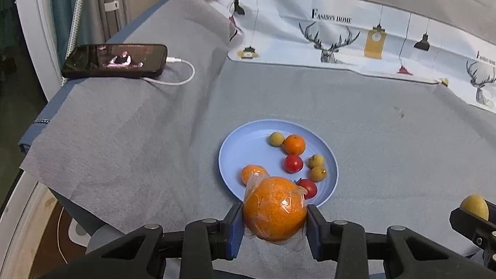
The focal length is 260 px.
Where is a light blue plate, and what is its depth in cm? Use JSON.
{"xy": [247, 145], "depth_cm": 46.1}
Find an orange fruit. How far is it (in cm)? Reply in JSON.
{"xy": [274, 212], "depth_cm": 12.6}
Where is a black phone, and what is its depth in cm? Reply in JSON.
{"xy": [99, 60], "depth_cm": 30.3}
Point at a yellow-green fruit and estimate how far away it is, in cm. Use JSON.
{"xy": [473, 204], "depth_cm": 15.7}
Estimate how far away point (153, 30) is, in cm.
39.4
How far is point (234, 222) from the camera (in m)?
0.112
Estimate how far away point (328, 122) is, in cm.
55.4
